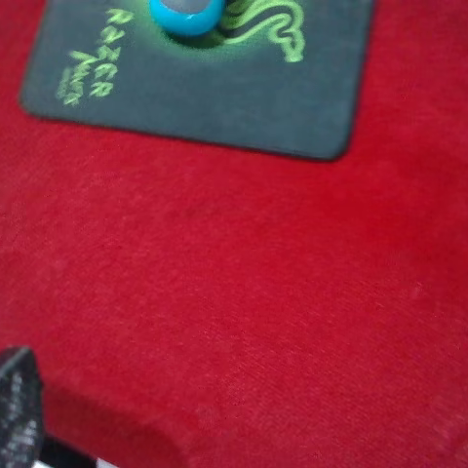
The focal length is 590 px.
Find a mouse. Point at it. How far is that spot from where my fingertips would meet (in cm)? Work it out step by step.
Where the fingertips would meet: pixel (258, 382), depth ~ 12.0 cm
Mouse: pixel (189, 19), depth ~ 42.4 cm
Forward = object depth - fingertip depth = 42.4 - 12.0 = 30.4 cm
Right of the fingertips ~ -4.3 cm
Down from the fingertips ~ -18.3 cm
Total distance = sqrt(forward**2 + right**2 + down**2) = sqrt(30.4**2 + (-4.3)**2 + (-18.3)**2) = 35.7 cm
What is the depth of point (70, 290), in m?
0.409
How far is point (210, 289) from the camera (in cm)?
40.2
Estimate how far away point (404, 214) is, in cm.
40.5
